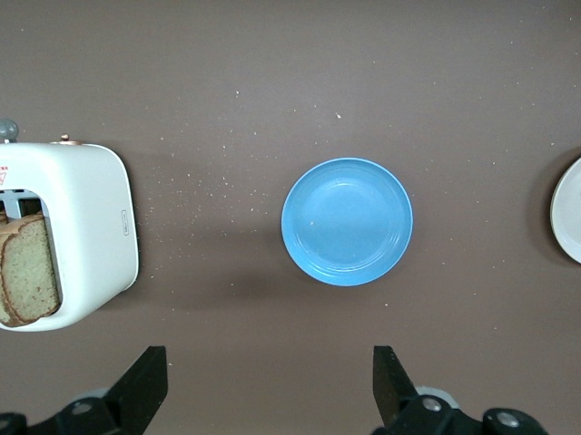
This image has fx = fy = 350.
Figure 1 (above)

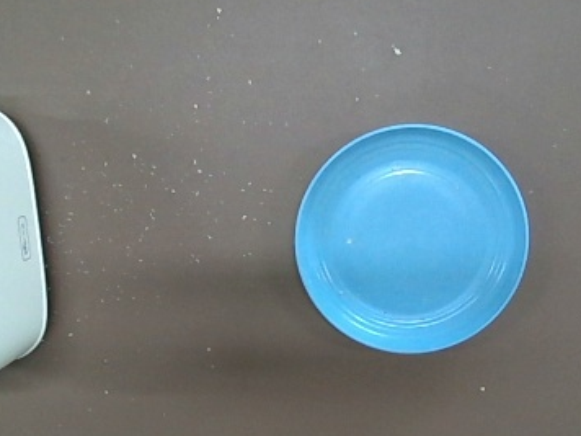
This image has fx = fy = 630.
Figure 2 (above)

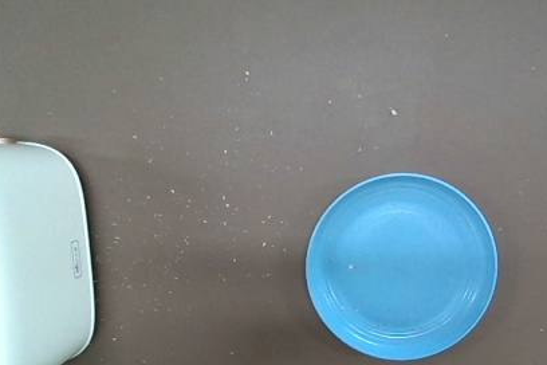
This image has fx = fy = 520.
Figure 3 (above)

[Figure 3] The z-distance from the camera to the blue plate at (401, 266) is 55.6 cm.
